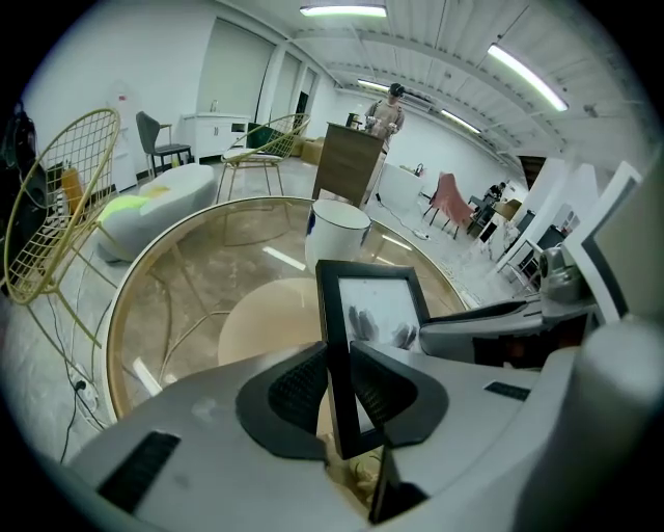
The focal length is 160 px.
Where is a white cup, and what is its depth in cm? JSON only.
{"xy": [337, 228], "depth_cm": 15.6}
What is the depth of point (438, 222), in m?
2.614
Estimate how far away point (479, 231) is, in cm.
314.5
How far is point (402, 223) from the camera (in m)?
1.837
